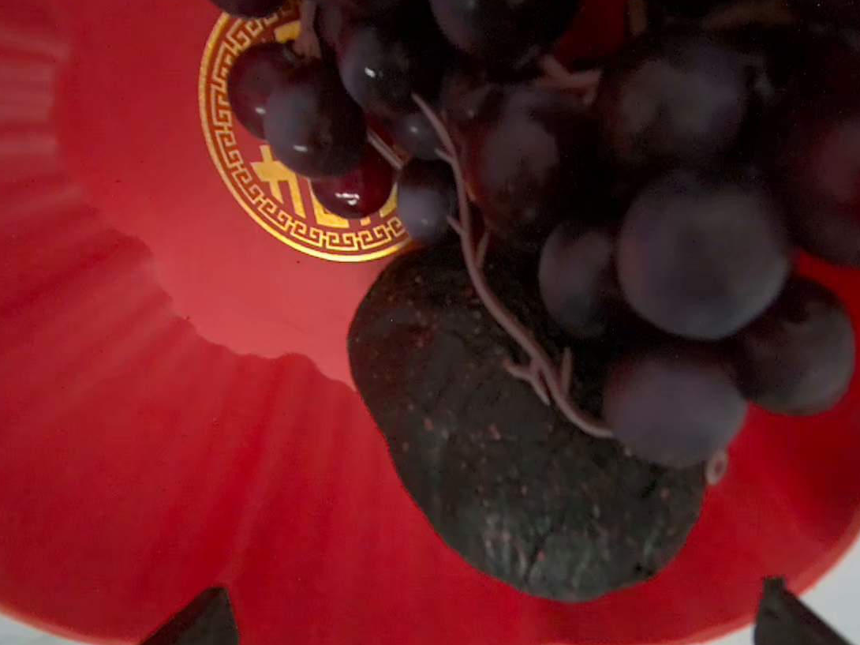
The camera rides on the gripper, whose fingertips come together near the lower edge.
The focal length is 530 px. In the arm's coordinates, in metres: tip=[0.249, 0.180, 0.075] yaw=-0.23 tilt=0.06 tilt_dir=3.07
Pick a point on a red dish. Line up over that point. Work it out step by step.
Red dish: pixel (54, 351)
Where the gripper would land: (511, 396)
Gap right in the image ≈ -0.117 m
Gap up in the image ≈ 0.020 m
Image right, in the arm's axes = (cos(yaw), sin(yaw)) = (cos(-0.23), sin(-0.23)) = (0.974, -0.228)
Image up, in the arm's axes = (-sin(yaw), cos(yaw)) = (0.228, 0.974)
Move = gap right × image right + gap up × image up = -0.117 × (0.974, -0.228) + 0.020 × (0.228, 0.974) = (-0.109, 0.046) m
New position = tip + move = (0.249, 0.180) + (-0.109, 0.046) = (0.140, 0.226) m
Distance to move = √((-0.109)² + 0.046²) = 0.118 m
Lined up before moving (within 0.02 m)? 0.118 ≥ 0.02, so no
